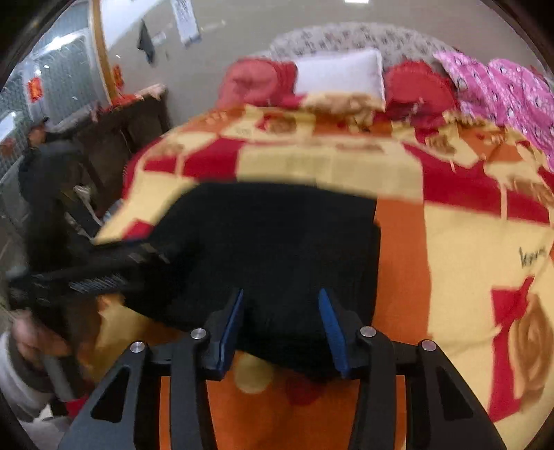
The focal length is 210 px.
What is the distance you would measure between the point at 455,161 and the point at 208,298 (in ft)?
1.801

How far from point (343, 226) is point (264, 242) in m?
0.057

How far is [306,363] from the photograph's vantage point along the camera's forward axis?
4.30 inches

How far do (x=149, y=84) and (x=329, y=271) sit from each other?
2.151 meters

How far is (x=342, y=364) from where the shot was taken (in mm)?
64

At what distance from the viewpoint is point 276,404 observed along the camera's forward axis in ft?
0.377

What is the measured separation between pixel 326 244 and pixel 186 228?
12.0cm

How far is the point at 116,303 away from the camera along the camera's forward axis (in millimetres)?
188

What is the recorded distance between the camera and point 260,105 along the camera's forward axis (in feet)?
2.195

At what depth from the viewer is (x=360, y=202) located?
148mm

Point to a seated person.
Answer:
[41,159]

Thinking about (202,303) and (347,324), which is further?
(202,303)

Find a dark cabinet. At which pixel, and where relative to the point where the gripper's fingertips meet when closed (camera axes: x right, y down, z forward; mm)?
[114, 145], offset (-1862, -1059, 1543)

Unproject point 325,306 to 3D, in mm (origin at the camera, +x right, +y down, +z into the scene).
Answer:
(22, 34, 100)

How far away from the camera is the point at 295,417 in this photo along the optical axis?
106 mm

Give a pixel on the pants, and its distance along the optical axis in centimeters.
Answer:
[277,249], 14.7 centimeters

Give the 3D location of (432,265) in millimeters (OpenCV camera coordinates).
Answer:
(143, 26, 163)

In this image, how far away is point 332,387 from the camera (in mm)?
118

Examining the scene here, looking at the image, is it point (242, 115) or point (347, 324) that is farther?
point (242, 115)

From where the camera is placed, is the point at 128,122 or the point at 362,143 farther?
the point at 128,122
